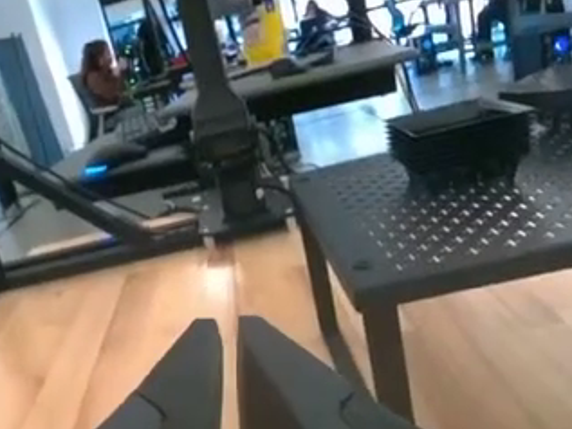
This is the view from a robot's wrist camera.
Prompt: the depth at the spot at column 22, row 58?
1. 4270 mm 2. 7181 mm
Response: 1.

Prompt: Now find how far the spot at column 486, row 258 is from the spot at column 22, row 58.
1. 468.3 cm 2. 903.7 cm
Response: 1.

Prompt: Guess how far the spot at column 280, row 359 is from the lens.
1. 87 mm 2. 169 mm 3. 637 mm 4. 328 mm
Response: 1.

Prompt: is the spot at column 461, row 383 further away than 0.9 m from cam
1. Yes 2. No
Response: 2.

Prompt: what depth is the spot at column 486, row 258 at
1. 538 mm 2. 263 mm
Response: 2.

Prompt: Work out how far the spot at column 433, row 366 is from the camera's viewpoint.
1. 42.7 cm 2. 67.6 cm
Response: 1.

